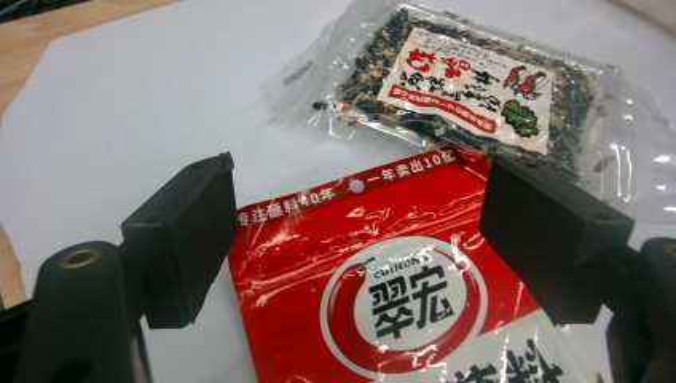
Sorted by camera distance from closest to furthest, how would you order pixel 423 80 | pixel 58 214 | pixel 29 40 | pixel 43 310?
pixel 43 310, pixel 58 214, pixel 423 80, pixel 29 40

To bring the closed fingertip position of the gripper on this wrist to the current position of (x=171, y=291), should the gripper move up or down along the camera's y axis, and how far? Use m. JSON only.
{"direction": "down", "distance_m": 0.026}

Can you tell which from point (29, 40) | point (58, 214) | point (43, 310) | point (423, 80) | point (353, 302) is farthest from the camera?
point (29, 40)

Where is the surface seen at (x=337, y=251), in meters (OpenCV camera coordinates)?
(0.000, 0.031, 0.181)

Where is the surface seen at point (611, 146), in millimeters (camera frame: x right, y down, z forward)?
(189, -32, 237)

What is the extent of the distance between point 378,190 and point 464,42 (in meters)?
0.178

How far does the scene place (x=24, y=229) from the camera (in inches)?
7.55

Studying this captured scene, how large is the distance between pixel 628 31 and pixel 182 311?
460mm

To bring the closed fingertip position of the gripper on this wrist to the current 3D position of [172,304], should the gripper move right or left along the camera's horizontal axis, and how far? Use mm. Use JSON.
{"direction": "left", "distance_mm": 41}

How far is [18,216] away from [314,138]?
17.9cm

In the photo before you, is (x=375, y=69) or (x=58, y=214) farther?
(x=375, y=69)

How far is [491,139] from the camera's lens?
0.750ft

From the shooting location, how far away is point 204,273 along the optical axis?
0.084 meters

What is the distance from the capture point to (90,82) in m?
0.254

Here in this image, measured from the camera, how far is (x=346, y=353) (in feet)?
0.533

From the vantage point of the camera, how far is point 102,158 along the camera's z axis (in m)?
0.219

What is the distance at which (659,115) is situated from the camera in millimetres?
262

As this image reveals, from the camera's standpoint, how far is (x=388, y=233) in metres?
0.187

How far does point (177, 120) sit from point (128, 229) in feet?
0.635

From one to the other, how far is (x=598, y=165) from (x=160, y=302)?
0.267 meters

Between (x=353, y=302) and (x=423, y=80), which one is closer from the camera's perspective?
(x=353, y=302)

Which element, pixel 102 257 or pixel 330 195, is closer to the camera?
pixel 102 257

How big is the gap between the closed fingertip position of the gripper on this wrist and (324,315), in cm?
9.0

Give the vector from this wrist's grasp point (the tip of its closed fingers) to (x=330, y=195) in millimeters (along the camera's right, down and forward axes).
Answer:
(-9, 7, 84)

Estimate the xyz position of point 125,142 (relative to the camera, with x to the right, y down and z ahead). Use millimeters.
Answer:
(-140, -32, 227)

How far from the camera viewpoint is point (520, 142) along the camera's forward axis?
0.229m

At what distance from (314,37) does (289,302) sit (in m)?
0.229
